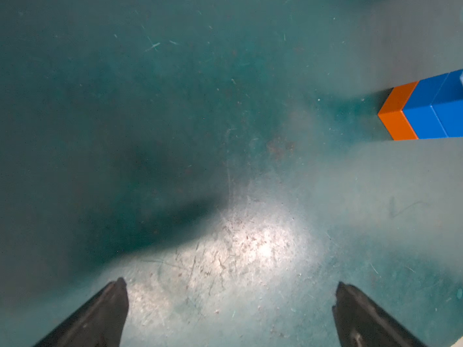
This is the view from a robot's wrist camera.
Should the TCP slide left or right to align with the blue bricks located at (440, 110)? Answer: From what I can see, right.
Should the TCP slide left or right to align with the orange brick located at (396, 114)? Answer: From what I can see, right.
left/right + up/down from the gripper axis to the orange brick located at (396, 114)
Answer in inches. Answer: You'd move 5.0 in right and 2.0 in up.
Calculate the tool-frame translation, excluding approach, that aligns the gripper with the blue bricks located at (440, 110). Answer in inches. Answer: Go 5.4 in right and 2.3 in up.
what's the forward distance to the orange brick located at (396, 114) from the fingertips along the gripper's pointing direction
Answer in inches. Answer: Roughly 4.2 in.
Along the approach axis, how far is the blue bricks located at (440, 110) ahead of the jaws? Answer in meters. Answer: 0.083 m from the fingertips.
